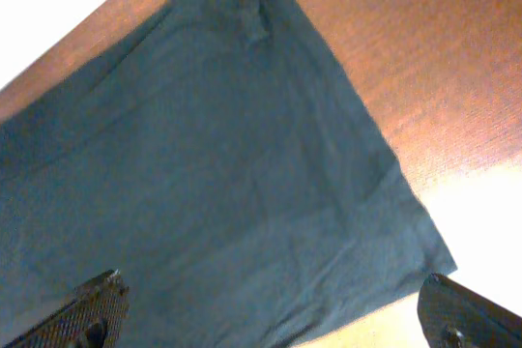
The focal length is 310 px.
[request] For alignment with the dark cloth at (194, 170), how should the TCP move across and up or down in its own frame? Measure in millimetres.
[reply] Shift 99 mm left and 88 mm down.
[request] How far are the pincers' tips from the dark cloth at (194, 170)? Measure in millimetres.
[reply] Distance from the fingertips to the dark cloth: 313 mm.
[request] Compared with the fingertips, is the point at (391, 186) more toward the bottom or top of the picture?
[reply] The point at (391, 186) is nearer the top of the picture than the fingertips.
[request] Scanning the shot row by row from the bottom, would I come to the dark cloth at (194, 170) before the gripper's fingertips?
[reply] No.
